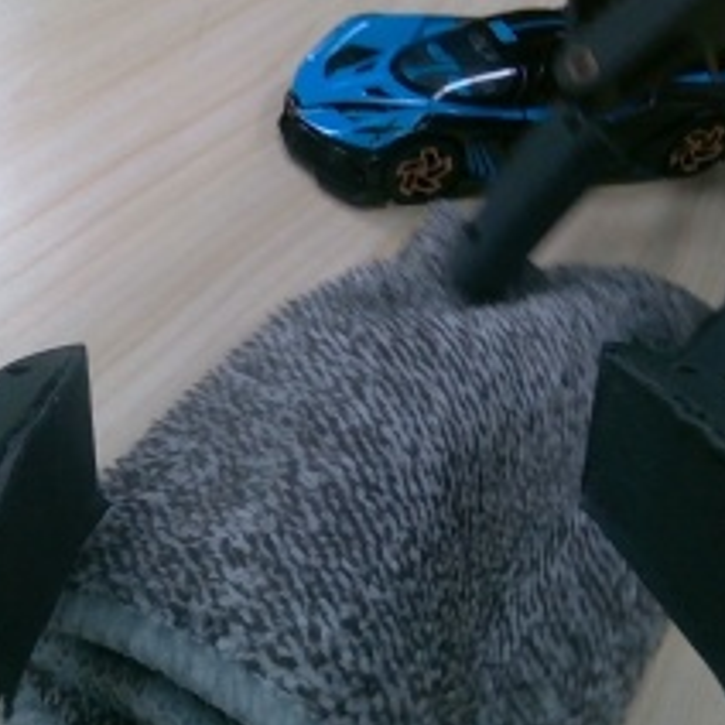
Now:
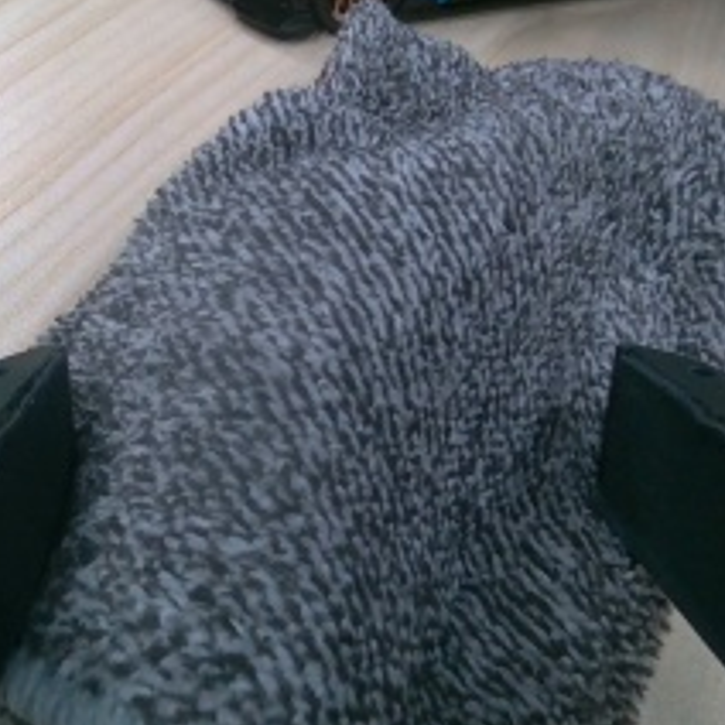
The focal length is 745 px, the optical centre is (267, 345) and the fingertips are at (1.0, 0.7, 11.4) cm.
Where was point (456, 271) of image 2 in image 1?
[525, 410]
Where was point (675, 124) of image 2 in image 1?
[689, 325]
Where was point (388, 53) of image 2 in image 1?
[462, 247]
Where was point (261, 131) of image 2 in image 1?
[373, 284]
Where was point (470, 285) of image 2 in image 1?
[533, 422]
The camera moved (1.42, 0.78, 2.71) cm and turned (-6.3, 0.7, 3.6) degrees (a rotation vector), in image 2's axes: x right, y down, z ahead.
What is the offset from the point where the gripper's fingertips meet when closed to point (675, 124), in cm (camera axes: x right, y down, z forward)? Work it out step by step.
Same point in image 1: (689, 325)
Lens distortion: small
Corrected for the turn = (689, 325) rotated by (6.3, -0.7, -3.6) degrees = (677, 216)
Shift in y = 216 - 124 = 92 px
Pixels from centre = 216 - 345 = -129 px
Depth = (focal length · move down - pixels from centre · move ahead) / shift = (745 · 0.78 - (-129) · 2.71) / 92 = (581.1 - (-349.59)) / 92 = 930.69 / 92 = 10.1 cm
Right of the camera = (x - centre x) · depth / focal length = (675 - 267) · 10.1 / 745 = 5.5 cm
Down from the camera = (y - centre y) · depth / focal length = (124 - 345) · 10.1 / 745 = -3.0 cm
Offset = (right, down, depth) - fingertips = (5.5, -3.0, 10.1) - (1.0, 0.7, 11.4) = (4.5, -3.7, -1.3) cm
If I closed now, would that point be between the fingertips? no
